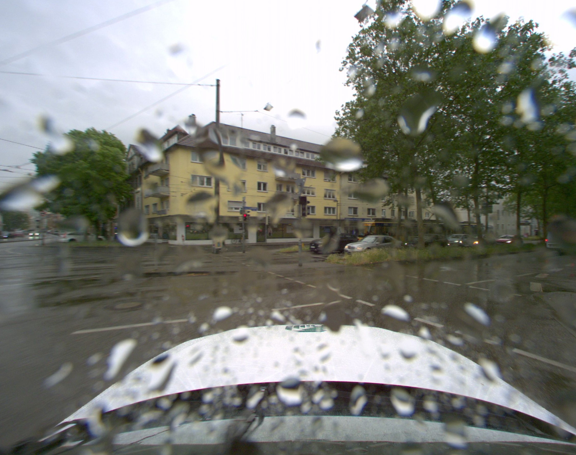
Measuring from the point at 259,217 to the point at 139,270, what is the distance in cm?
2379

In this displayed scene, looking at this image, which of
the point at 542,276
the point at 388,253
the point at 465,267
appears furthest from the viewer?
the point at 388,253

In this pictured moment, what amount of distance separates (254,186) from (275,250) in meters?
14.8

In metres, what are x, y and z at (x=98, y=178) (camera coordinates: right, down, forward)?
(-20.40, -5.17, 28.03)

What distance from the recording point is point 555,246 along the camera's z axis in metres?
18.4

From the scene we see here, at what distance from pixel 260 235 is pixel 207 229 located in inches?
453

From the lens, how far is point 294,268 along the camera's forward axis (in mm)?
10663

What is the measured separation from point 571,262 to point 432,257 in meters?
7.17

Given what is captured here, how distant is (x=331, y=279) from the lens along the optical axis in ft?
26.5

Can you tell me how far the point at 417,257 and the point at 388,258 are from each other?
1.94 m

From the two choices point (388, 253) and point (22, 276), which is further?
point (388, 253)

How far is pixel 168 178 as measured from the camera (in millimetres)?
28488

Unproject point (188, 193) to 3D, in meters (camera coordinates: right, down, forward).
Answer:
(-11.43, -3.82, 29.27)

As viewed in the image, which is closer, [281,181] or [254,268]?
[254,268]

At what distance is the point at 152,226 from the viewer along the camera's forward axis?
35280 mm

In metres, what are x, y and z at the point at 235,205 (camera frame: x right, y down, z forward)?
(-6.66, -2.75, 31.96)

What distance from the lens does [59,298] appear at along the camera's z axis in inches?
229

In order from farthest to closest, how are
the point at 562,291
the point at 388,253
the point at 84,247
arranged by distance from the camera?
the point at 84,247, the point at 388,253, the point at 562,291

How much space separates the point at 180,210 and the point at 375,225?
22751mm

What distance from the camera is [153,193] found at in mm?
31111

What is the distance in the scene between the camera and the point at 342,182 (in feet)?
132

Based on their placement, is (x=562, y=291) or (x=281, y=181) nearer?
(x=562, y=291)

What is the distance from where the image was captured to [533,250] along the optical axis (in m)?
20.6
